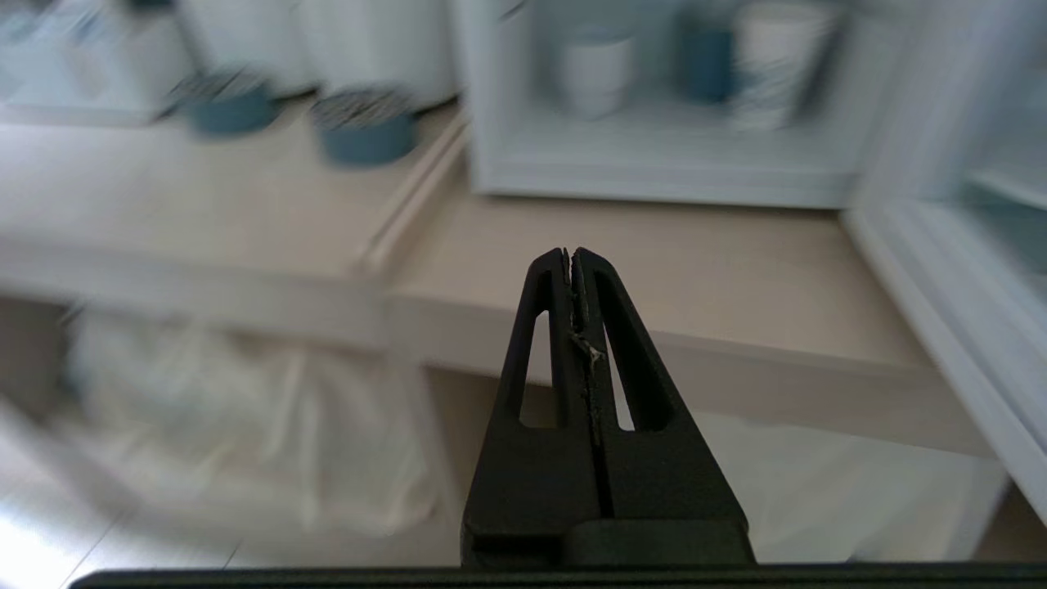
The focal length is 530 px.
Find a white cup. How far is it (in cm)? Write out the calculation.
Position in the image: (598, 62)
Opposite edges: (560, 71), (634, 71)
Span in the image = 634 - 560 = 74 px
Real span: about 7.3 cm
Depth = focal length * real span / span in the image = 530 * 7.3 / 74 = 52.3 cm
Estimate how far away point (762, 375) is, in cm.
40.5
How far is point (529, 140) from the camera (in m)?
0.52
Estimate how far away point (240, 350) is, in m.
0.81
